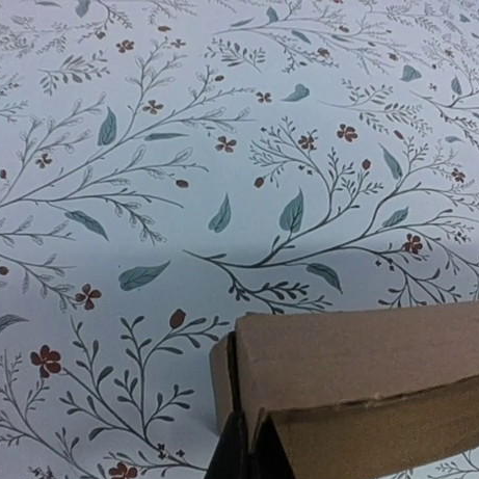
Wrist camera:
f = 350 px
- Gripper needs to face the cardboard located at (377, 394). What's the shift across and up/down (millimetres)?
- Translate 29 mm to the right and 27 mm up.
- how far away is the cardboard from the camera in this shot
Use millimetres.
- Roughly 71 mm from the viewpoint.
